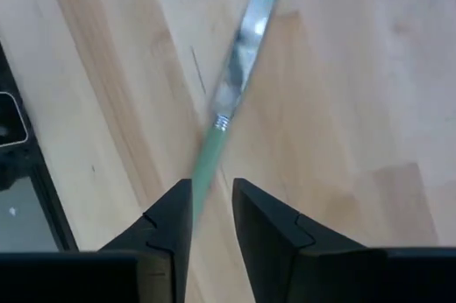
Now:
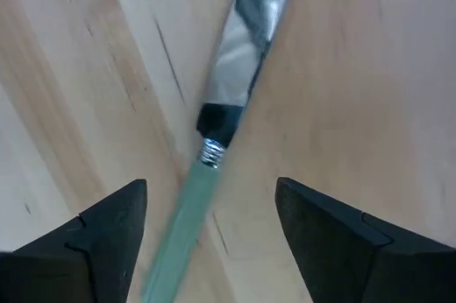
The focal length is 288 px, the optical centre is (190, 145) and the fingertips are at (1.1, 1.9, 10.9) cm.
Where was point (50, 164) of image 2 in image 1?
[114, 133]
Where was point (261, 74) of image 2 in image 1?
[251, 78]
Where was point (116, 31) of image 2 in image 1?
[167, 53]
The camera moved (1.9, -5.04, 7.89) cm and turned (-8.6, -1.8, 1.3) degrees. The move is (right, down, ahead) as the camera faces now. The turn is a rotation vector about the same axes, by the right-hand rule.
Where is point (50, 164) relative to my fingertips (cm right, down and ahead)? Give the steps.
In image 1: (114, 133)
Lens distortion: small
With the camera's turn undone = (114, 133) rotated by (8.6, 1.8, -1.3) degrees = (122, 91)
Shift in y = 91 - 164 = -73 px
Pixels from centre = 91 - 145 = -54 px
Depth = (focal length · move down - pixels from centre · move ahead) / shift = (288 · (-5.04) - (-54) · 7.89) / (-73) = (-1451.52 - (-426.06)) / (-73) = -1025.46 / (-73) = 14.0 cm
Right of the camera = (x - centre x) · depth / focal length = (50 - 190) · 14.0 / 288 = -6.8 cm
Down from the camera = (y - centre y) · depth / focal length = (164 - 145) · 14.0 / 288 = 0.9 cm
Offset = (right, down, depth) - fingertips = (-6.8, 0.9, 14.0) - (1.1, 1.9, 10.9) = (-7.9, -1.0, 3.1) cm
If I closed now, would that point be between the fingertips? no
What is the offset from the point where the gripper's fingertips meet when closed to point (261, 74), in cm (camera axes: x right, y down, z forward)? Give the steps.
In image 1: (251, 78)
Lens distortion: small
With the camera's turn undone = (251, 78) rotated by (8.6, 1.8, -1.3) degrees = (262, 28)
Shift in y = 28 - 74 = -46 px
Pixels from centre = 28 - 145 = -117 px
Depth = (focal length · move down - pixels from centre · move ahead) / shift = (288 · (-5.04) - (-117) · 7.89) / (-46) = (-1451.52 - (-923.13)) / (-46) = -528.39 / (-46) = 11.5 cm
Right of the camera = (x - centre x) · depth / focal length = (261 - 190) · 11.5 / 288 = 2.8 cm
Down from the camera = (y - centre y) · depth / focal length = (74 - 145) · 11.5 / 288 = -2.8 cm
Offset = (right, down, depth) - fingertips = (2.8, -2.8, 11.5) - (1.1, 1.9, 10.9) = (1.7, -4.7, 0.6) cm
If I closed now, would that point be between the fingertips? no
